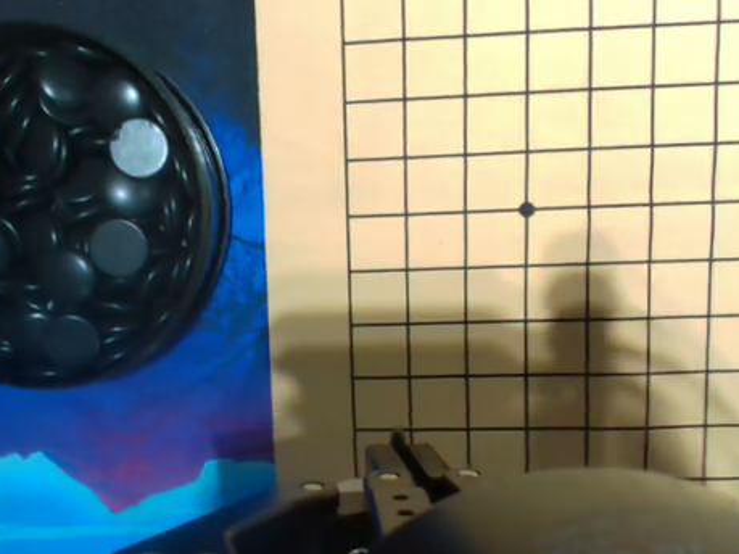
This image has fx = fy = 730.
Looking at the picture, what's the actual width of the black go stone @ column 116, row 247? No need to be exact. ~2 cm
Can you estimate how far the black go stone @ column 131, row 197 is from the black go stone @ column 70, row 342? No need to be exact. ~6 cm
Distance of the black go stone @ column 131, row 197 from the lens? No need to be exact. ~26 cm
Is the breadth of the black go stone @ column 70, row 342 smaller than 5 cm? yep
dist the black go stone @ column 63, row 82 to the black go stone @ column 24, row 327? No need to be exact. ~9 cm
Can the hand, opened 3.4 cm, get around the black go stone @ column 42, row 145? yep
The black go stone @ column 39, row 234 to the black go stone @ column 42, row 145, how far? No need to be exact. ~3 cm
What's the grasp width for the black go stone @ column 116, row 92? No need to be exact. ~2 cm
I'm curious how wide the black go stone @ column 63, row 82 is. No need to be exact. ~2 cm
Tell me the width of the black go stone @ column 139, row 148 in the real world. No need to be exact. ~2 cm
